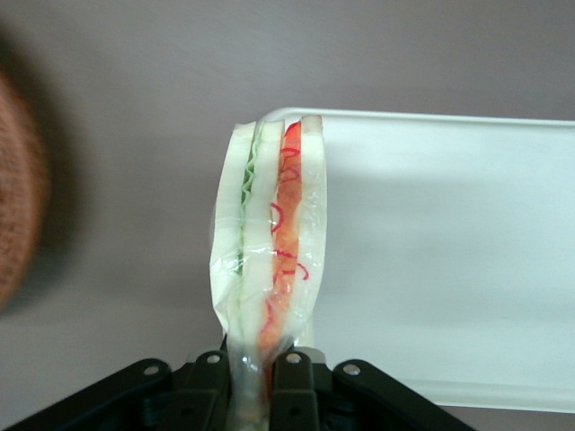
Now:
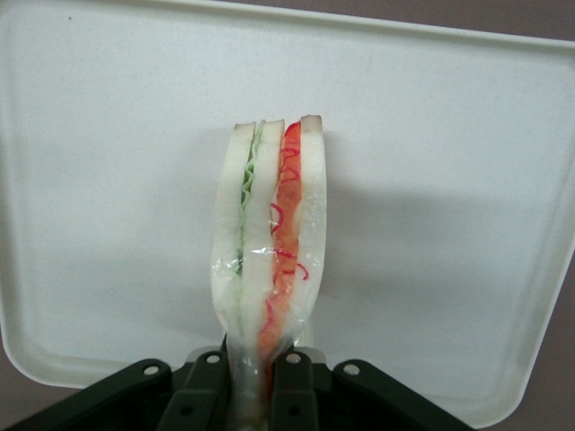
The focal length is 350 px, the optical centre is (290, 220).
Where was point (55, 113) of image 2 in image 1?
hidden
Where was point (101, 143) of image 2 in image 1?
[335, 214]
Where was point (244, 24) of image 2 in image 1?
[453, 124]
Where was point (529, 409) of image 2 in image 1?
out of view
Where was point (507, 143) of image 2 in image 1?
out of view
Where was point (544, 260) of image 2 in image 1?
out of view
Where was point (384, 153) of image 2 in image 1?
[553, 209]
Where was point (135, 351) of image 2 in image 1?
hidden
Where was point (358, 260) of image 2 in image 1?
[526, 289]
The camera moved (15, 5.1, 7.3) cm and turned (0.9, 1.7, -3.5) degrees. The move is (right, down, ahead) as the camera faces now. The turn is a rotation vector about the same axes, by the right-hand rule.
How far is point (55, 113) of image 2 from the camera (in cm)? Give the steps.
In image 1: hidden, so can't triangulate
Depth: about 21.7 cm
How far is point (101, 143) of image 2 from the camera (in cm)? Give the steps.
In image 1: (335, 214)
Lens distortion: small
With the camera's turn undone = (335, 214) rotated by (-0.9, -1.7, 3.5) degrees = (325, 222)
Shift in x = 325 - 101 = 224 px
Pixels from centre = 325 - 290 = 35 px
Depth = (focal length * move right - pixels from centre * move ahead) / shift = (350 * 15 - 35 * 7.3) / 224 = (5250 - 255.5) / 224 = 4994.5 / 224 = 22.3 cm
